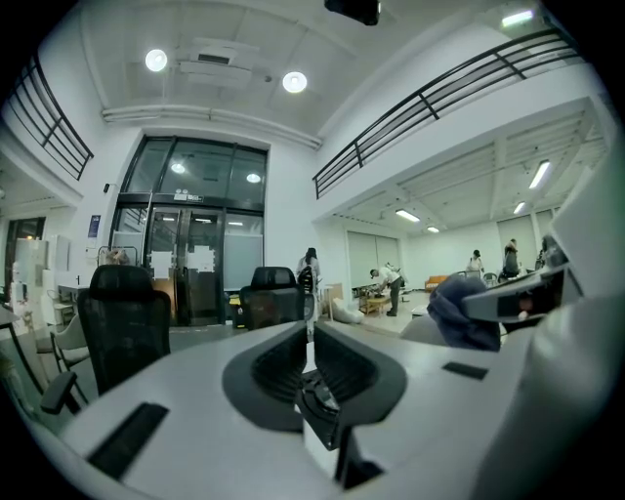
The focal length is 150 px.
How much is the distance from the spot at (282, 136) to the spot at (175, 297), in metres? -> 4.62 metres
How much is the distance from the spot at (201, 290) to the spot at (383, 256), in metres? -> 5.66 metres
How much is the distance from the spot at (213, 156) to the spot at (289, 216), in metres? -> 2.49 metres
What's the camera's distance to the spot at (282, 136), in metres? -> 3.42 metres
Does the spot at (289, 216) lie beyond 4 metres of the camera? -> No
which one is more distant the spot at (201, 290) or the spot at (213, 156) -> The spot at (213, 156)
Tell me if the spot at (175, 297) is nearer to the camera than 1 metre. -> No
Tell me the distance between the camera and the spot at (383, 256). Measure in metres. -> 5.23 metres
